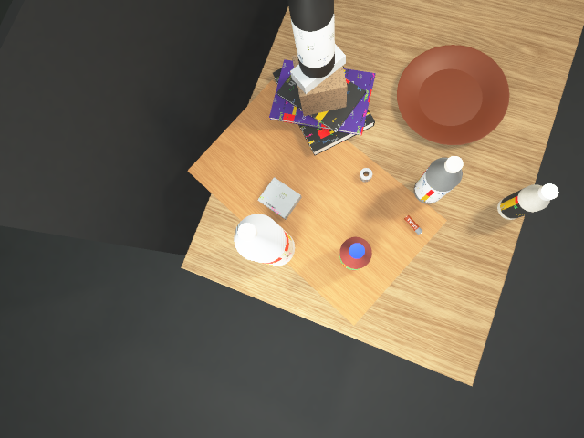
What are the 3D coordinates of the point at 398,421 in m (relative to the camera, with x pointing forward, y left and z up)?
(1.425, -0.411, -0.781)

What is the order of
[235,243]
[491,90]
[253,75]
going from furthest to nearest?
[253,75]
[491,90]
[235,243]

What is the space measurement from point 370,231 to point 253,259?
0.34 m

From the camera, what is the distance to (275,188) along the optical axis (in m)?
0.91

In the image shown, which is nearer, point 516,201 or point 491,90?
point 516,201

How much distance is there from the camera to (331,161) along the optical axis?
3.055 ft

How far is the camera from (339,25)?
3.250 ft

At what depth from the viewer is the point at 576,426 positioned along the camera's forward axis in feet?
4.43

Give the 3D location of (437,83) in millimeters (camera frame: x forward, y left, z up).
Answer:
(926, -366, 340)

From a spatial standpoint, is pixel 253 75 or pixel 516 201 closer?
pixel 516 201

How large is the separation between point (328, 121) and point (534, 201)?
1.543 ft

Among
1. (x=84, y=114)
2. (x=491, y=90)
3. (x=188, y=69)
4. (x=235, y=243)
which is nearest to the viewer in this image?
(x=235, y=243)

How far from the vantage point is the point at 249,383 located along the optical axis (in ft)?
4.98

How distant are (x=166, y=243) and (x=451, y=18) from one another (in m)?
1.08

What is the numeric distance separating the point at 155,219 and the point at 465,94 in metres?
0.93

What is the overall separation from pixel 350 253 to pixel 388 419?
1.04 metres

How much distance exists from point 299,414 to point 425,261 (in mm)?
957

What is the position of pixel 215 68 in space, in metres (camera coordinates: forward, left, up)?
(1.172, 0.242, 0.477)

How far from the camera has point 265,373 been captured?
1515 mm

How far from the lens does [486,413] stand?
139.2 centimetres

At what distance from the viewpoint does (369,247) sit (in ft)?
2.48

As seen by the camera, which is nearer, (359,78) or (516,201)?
(516,201)

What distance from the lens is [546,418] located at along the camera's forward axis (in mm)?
1365
